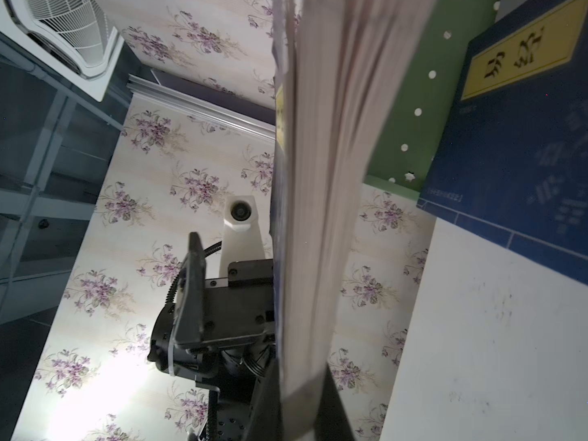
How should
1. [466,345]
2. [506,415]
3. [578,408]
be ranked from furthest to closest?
[466,345], [506,415], [578,408]

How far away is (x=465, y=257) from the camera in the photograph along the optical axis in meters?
0.603

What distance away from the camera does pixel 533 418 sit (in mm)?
374

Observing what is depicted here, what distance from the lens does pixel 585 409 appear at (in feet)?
1.052

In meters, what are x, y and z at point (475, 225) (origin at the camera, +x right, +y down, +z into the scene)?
(0.108, 0.003, 0.163)

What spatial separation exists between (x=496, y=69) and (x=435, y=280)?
1.968ft

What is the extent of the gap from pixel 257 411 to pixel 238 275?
20.5 cm

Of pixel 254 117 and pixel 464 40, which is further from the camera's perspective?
pixel 254 117

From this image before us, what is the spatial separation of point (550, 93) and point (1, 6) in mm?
2295

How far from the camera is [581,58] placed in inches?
4.63

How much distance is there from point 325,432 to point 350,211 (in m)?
0.048

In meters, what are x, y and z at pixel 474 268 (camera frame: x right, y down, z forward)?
(0.373, 0.093, 0.565)

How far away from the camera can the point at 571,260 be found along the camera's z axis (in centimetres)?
10.4

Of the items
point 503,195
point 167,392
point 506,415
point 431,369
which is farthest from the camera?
point 167,392

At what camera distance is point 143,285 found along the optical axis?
2.558ft

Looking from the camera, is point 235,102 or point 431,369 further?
point 235,102

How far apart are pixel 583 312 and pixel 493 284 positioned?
6.05 inches

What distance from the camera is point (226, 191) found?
0.806 m

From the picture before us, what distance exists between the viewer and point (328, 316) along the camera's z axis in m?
0.072

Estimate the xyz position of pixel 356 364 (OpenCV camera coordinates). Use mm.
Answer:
(182, 391, 799)

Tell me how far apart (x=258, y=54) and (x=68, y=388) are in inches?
37.26

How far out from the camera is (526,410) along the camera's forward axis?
387mm
